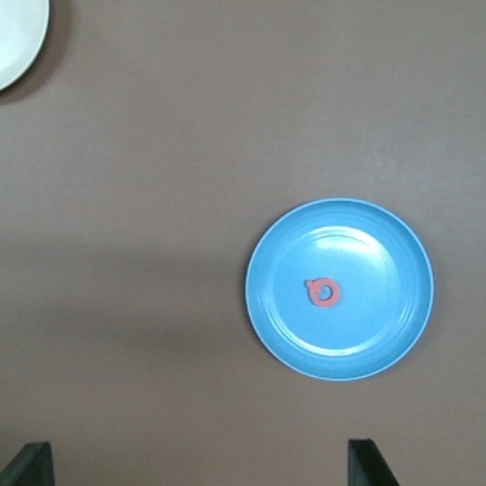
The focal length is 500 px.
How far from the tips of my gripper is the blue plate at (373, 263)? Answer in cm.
41.9
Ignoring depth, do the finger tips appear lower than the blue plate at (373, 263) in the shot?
yes
